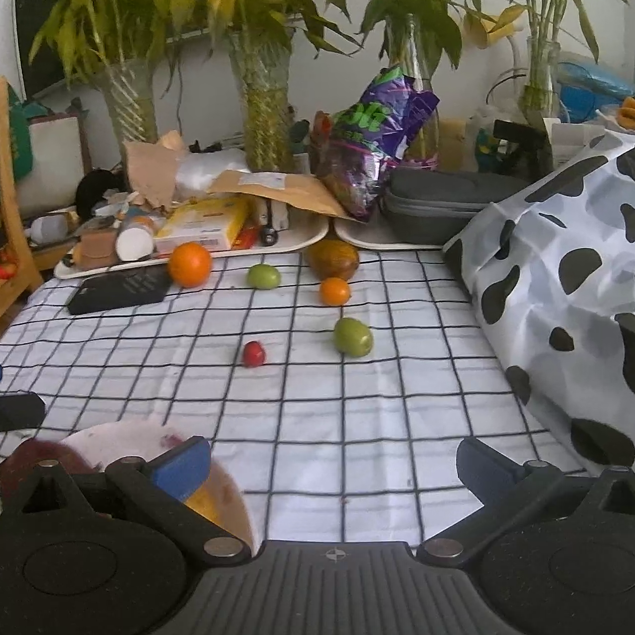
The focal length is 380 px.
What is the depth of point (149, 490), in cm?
7.1
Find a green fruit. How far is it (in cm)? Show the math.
Position in the image: (352, 336)
Edge pixels: (334, 329), (372, 346)
Span in the image = sqrt((372 - 334)**2 + (346 - 329)**2) = 42 px
Physical span ~ 3.6 cm
Distance from the camera = focal length * physical span / span in the image = 380 * 3.6 / 42 = 32.6 cm
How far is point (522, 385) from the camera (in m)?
0.277
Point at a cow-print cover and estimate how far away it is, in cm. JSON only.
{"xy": [603, 279], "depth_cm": 27.3}
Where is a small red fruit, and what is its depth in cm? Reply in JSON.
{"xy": [254, 354], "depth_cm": 30.5}
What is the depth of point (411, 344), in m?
0.322
